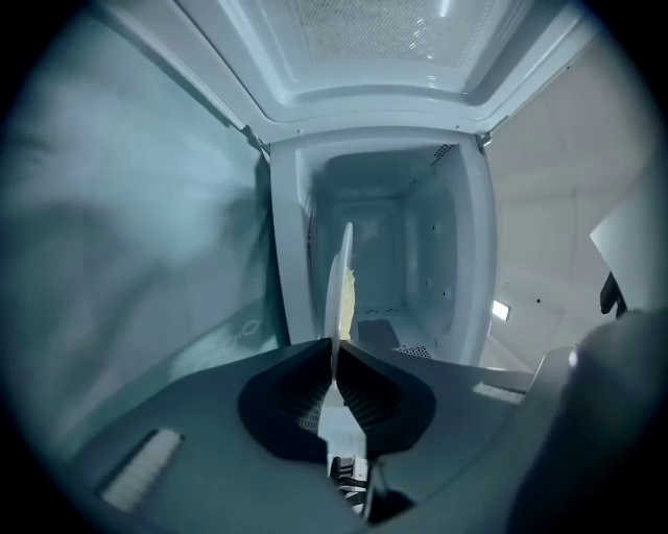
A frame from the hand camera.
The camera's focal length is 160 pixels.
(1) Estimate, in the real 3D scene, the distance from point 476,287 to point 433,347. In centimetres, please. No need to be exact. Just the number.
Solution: 17
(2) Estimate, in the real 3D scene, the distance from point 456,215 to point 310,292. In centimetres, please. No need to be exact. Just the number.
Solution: 21
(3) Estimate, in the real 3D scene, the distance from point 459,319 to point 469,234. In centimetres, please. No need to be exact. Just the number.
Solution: 12
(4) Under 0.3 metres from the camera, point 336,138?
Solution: yes
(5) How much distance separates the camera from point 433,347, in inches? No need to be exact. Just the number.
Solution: 10
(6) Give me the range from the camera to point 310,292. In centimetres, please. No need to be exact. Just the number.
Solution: 17
